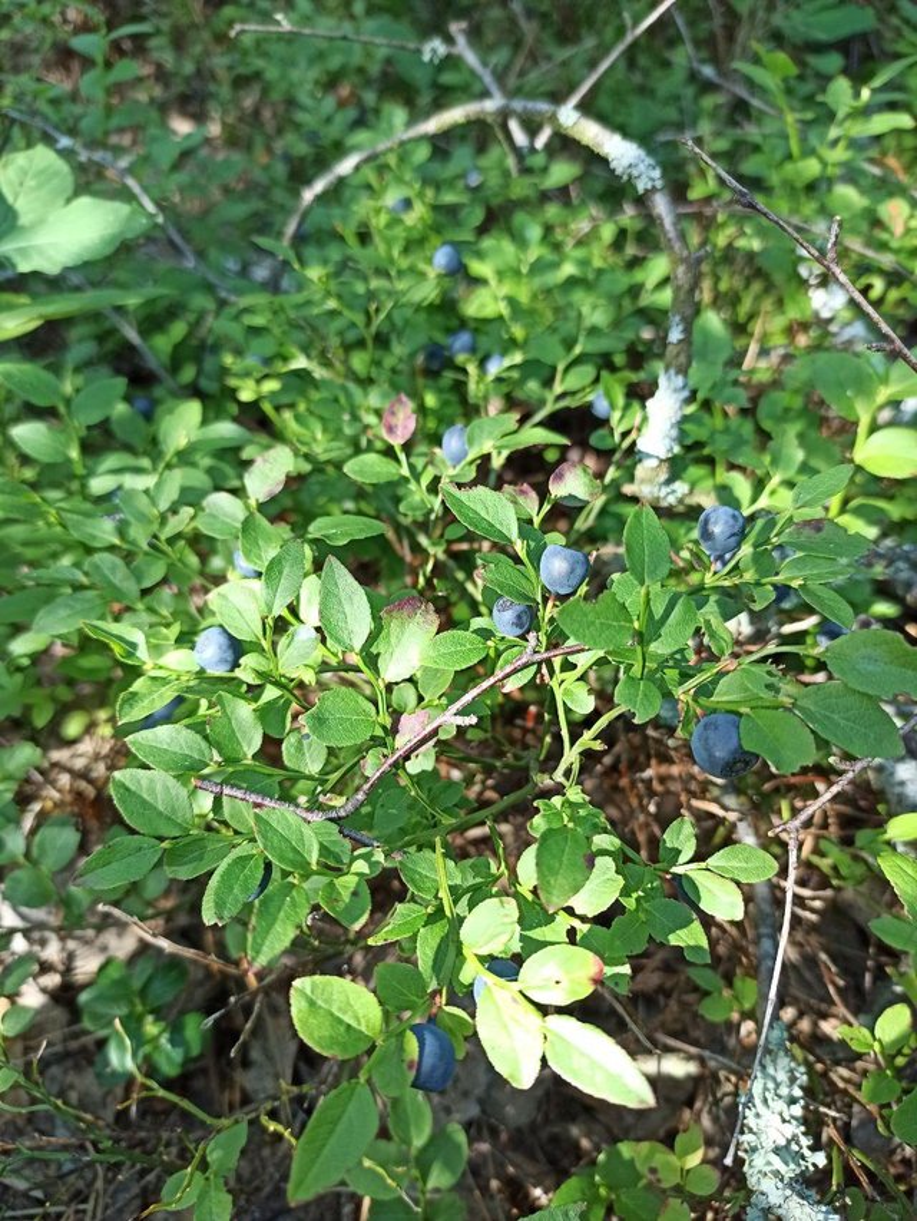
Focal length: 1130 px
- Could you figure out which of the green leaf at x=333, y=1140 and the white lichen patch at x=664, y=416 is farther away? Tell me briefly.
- The white lichen patch is further.
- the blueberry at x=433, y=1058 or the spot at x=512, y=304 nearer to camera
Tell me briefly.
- That would be the blueberry at x=433, y=1058.
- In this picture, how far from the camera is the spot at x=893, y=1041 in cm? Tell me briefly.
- 23.3cm or so.
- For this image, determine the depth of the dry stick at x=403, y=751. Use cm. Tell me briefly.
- Looks like 19.0cm.
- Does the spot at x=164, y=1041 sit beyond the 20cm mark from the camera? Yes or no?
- yes
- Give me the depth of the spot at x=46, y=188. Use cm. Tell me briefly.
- Roughly 29.8cm.
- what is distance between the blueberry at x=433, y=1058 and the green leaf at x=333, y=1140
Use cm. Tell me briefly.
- approx 2.6cm
